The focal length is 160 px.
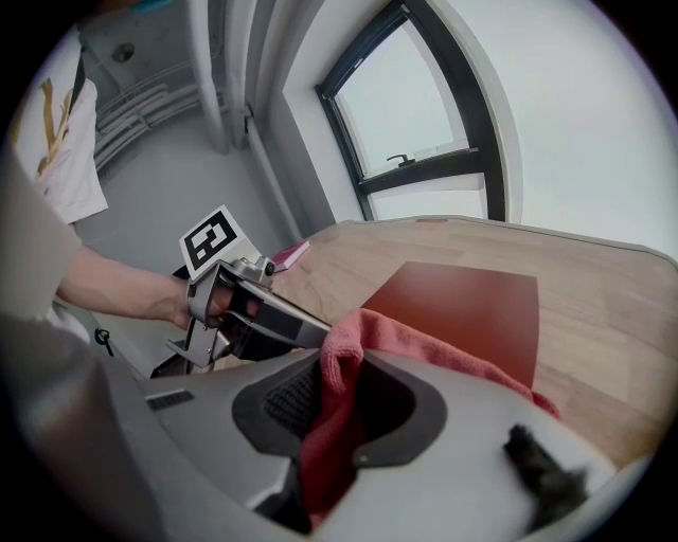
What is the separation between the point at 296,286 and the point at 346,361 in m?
0.335

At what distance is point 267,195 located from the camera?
180.0cm

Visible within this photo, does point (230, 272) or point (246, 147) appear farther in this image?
point (246, 147)

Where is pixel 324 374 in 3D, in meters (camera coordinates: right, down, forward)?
(-0.010, 0.061, 0.083)

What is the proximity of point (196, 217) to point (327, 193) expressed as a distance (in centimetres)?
166.0

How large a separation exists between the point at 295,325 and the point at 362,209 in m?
1.242

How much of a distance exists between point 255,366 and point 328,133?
54.36 inches

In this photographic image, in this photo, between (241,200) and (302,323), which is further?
(241,200)

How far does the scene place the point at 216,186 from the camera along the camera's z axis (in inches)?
58.89

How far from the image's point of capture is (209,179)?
4.684ft

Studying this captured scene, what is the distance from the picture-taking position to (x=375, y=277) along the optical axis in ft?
0.962

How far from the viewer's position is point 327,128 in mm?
945

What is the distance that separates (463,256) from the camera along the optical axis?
0.788ft

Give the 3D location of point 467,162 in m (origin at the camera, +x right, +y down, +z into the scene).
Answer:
(0.539, -0.461, 0.496)

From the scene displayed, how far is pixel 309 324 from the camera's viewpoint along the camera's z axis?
13.3cm

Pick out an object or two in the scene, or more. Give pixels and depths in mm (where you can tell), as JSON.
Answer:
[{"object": "bare cover", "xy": [466, 302]}, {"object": "cloth", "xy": [341, 372], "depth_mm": 85}]

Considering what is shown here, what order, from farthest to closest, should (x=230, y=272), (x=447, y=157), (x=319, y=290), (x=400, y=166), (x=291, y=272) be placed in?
1. (x=400, y=166)
2. (x=447, y=157)
3. (x=291, y=272)
4. (x=319, y=290)
5. (x=230, y=272)

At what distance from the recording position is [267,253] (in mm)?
1982
